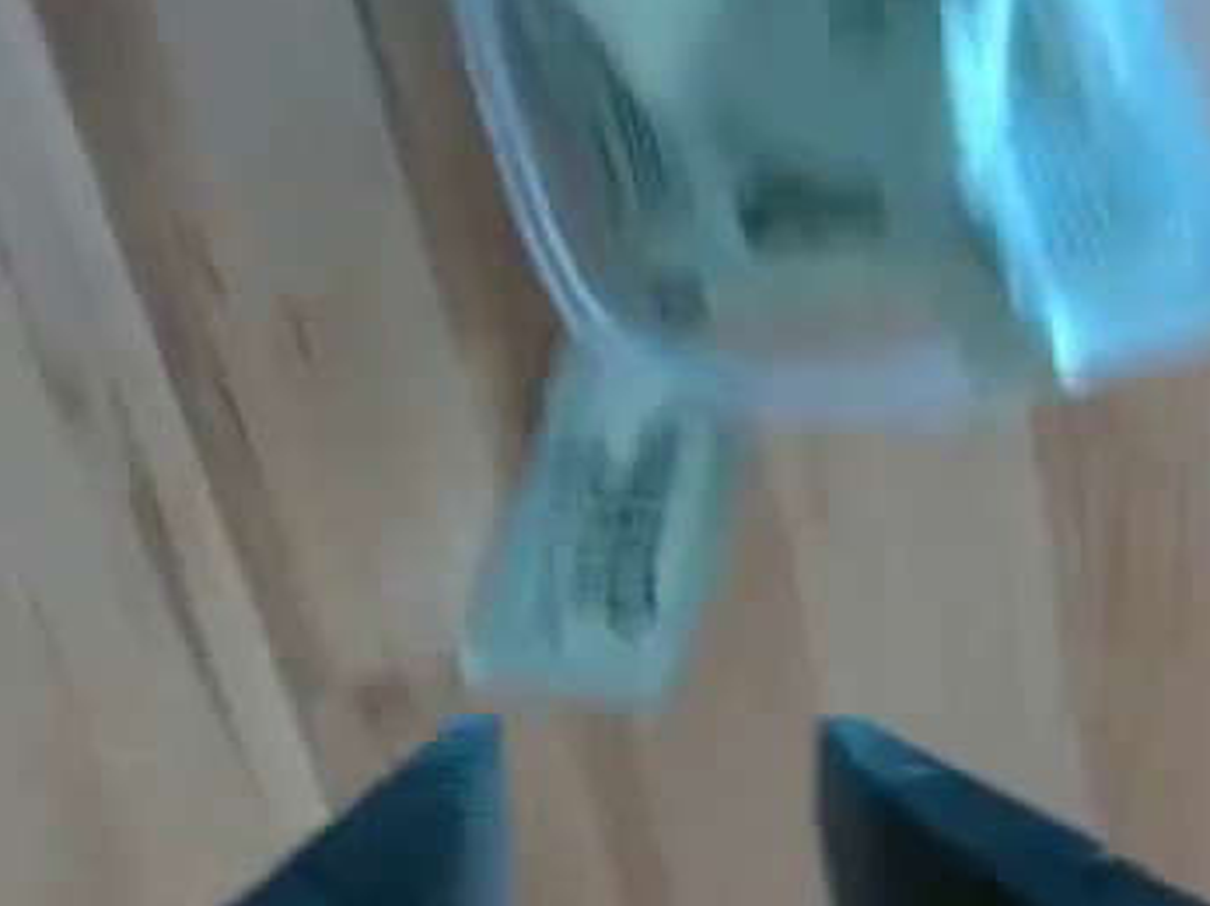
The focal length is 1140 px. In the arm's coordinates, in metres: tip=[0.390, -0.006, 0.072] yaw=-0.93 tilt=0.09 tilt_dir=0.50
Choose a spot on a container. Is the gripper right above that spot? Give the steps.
Container: at (855, 369)
Going straight down, the gripper lands at: (618, 548)
Gap right in the image ≈ 0.037 m
Gap up in the image ≈ 0.030 m
Image right, in the arm's axes = (cos(yaw), sin(yaw)) = (cos(-0.93), sin(-0.93)) = (0.598, -0.802)
Image up, in the arm's axes = (-sin(yaw), cos(yaw)) = (0.802, 0.598)
Move = gap right × image right + gap up × image up = 0.037 × (0.598, -0.802) + 0.030 × (0.802, 0.598) = (0.046, -0.012) m
New position = tip + move = (0.390, -0.006) + (0.046, -0.012) = (0.436, -0.018) m
Distance to move = √(0.046² + (-0.012)²) = 0.048 m
Lined up (within 0.02 m)? 0.048 ≥ 0.02, so no
